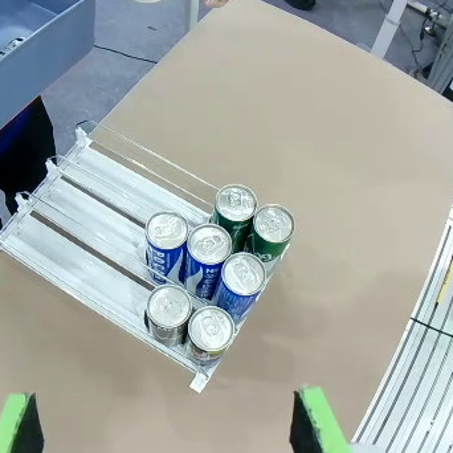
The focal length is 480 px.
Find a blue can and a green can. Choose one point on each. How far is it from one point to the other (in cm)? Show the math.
Blue can: pixel (243, 273), depth ≈ 53.4 cm
Green can: pixel (235, 208), depth ≈ 56.8 cm
Gap across the image ≈ 7.6 cm
Depth gap = 56.8 − 53.4 = 3.4 cm
Straight-line distance = √(gap across the image² + depth gap²) = √(7.6² + 3.4²) = 8.3 cm
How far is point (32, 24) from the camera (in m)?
0.561
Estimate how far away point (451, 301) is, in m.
0.817
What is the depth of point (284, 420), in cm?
60.6
